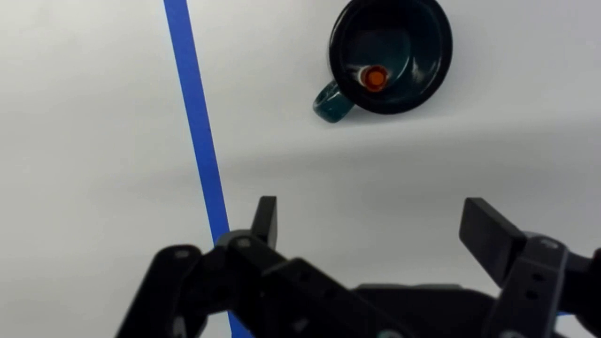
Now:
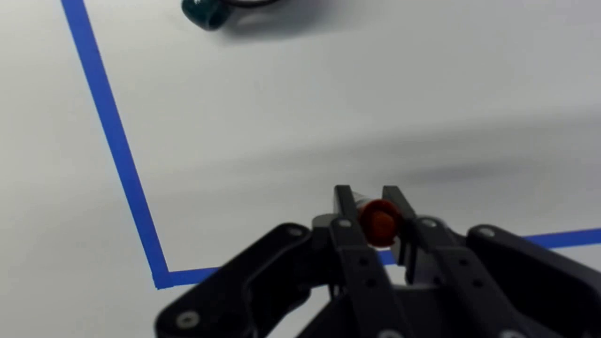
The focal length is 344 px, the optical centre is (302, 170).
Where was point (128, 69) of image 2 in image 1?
[237, 145]
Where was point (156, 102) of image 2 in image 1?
[260, 175]
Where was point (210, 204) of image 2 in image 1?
hidden
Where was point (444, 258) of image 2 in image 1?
on the gripper
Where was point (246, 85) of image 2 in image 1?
[347, 162]
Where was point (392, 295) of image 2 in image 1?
on the gripper
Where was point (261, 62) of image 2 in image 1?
[363, 142]
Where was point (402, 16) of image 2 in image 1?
[495, 106]
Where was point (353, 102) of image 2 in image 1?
[444, 178]
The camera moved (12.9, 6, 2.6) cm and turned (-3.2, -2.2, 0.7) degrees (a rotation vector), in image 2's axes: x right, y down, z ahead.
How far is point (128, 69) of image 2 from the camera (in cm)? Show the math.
Same point in image 1: (237, 145)
Lens distortion: small
Without the rotation = (237, 145) rotated by (3.2, 2.2, -0.7) degrees = (250, 127)
Parallax in x = 250 − 128 = 122 px
Pixels from centre = 250 − 302 = -52 px
Depth = (focal length × move right − pixels from centre × move ahead) ÷ parallax = (344 × 12.9 − (-52) × 2.6) ÷ 122 = (4437.6 − (-135.2)) ÷ 122 = 4572.8 ÷ 122 = 37.5 cm
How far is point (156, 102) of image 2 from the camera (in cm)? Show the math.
Same point in image 1: (260, 175)
Lens distortion: small
Without the rotation = (260, 175) rotated by (3.2, 2.2, -0.7) degrees = (273, 156)
Parallax in x = 273 − 156 = 117 px
Pixels from centre = 273 − 302 = -29 px
Depth = (focal length × move right − pixels from centre × move ahead) ÷ parallax = (344 × 12.9 − (-29) × 2.6) ÷ 117 = (4437.6 − (-75.4)) ÷ 117 = 4513 ÷ 117 = 38.6 cm
